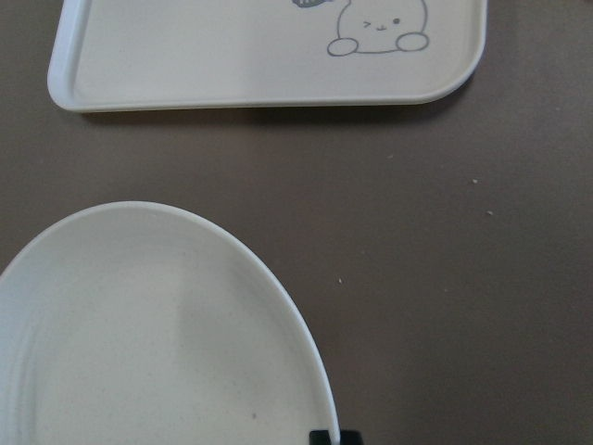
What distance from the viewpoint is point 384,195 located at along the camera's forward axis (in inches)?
9.37

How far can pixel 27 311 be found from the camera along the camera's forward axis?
21.8 cm

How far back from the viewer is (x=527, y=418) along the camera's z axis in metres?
0.20

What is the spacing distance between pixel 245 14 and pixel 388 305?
211mm

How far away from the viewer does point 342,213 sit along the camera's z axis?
0.24 meters

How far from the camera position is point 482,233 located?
218 millimetres

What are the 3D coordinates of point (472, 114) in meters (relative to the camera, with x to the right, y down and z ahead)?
(0.094, -0.057, 0.231)

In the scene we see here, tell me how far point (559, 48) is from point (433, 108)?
6.9 centimetres

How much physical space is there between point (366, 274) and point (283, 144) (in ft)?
0.31

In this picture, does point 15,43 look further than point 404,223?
Yes

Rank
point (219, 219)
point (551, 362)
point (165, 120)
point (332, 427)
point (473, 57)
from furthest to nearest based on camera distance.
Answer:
point (165, 120) > point (219, 219) > point (473, 57) > point (551, 362) > point (332, 427)

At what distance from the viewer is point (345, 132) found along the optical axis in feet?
0.83

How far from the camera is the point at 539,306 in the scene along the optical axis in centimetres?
20.4

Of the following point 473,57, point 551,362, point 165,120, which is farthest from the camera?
point 165,120

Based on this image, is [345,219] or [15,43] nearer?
[345,219]

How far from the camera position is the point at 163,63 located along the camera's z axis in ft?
0.99

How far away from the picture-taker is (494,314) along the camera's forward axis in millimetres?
210

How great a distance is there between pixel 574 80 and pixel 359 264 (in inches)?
5.70

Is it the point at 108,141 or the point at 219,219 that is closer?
the point at 219,219

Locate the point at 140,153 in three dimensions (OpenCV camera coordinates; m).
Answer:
(-0.109, -0.047, 0.298)

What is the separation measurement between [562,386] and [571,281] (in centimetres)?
4.8

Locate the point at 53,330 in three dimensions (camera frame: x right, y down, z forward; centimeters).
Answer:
(-12.6, 5.6, 22.0)
